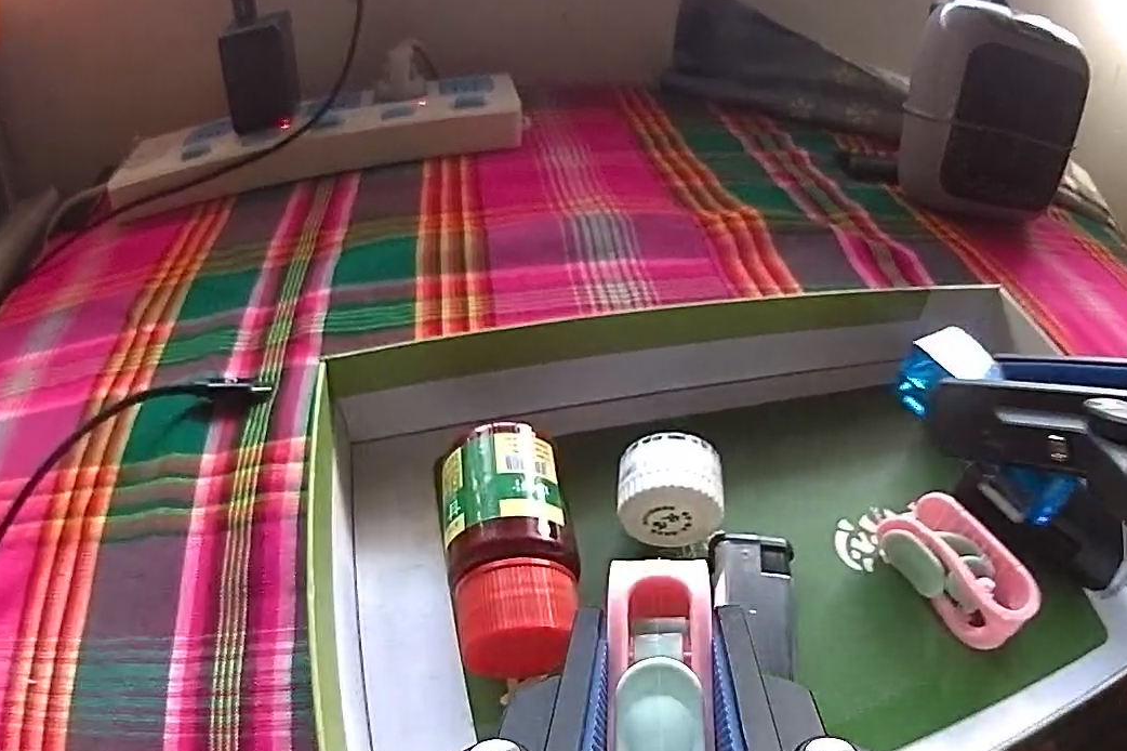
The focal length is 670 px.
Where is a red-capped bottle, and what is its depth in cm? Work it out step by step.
Position in the image: (508, 549)
Edge pixels: (447, 561), (574, 543)
Size in pixels = sqrt((574 - 447)^2 + (561 - 543)^2) = 128 px
True size: about 2.9 cm
Depth = focal length * true size / size in pixels = 670 * 2.9 / 128 = 15.2 cm
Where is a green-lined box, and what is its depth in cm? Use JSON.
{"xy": [871, 662], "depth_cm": 16.2}
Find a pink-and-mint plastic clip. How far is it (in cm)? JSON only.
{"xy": [657, 695], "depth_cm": 10.6}
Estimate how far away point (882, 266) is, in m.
0.298
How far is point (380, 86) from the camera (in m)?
0.331
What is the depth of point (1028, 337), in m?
0.218
